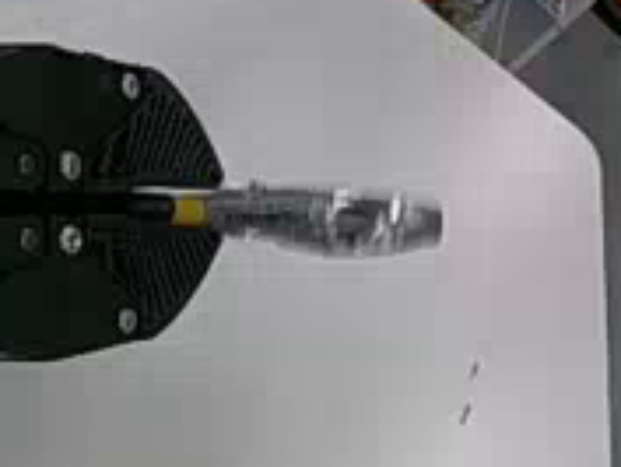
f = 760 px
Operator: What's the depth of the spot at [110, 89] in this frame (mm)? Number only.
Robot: 180
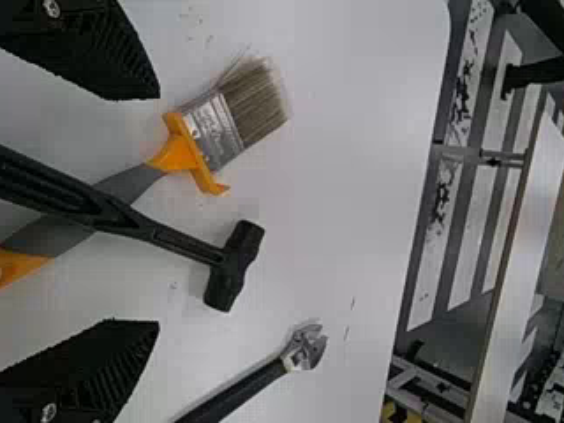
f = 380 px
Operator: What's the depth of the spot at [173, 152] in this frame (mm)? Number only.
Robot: 247
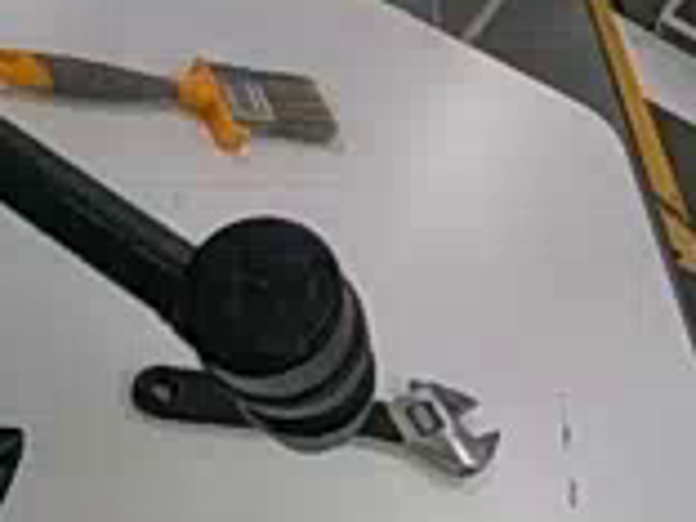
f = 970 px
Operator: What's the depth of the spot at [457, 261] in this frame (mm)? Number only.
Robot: 615
